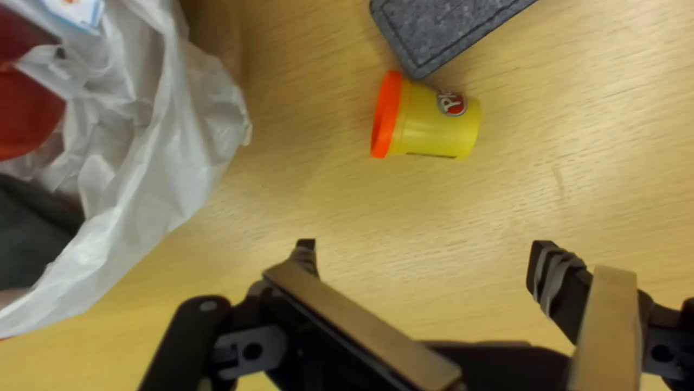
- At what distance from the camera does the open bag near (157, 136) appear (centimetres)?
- It's 20.3 cm away.
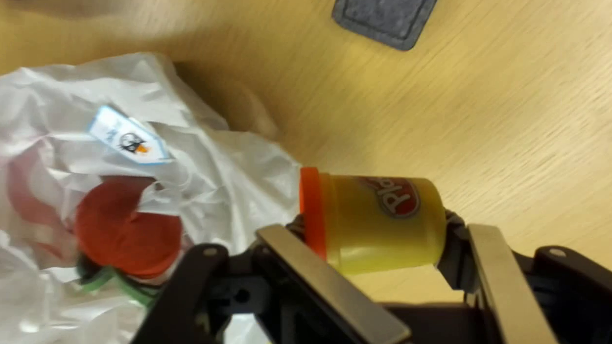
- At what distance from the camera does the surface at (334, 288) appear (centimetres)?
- It's 9.2 cm away.
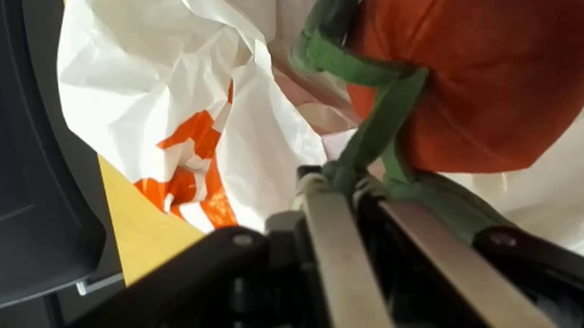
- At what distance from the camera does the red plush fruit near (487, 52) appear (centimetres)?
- It's 14.3 cm away.
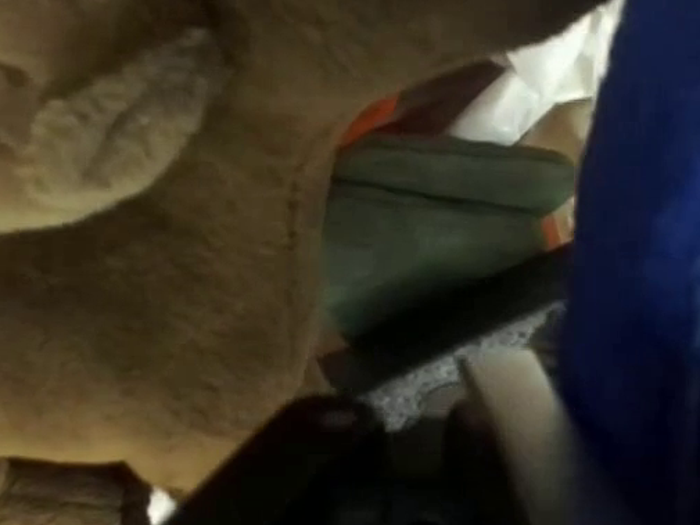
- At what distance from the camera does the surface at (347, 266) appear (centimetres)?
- It's 23.9 cm away.
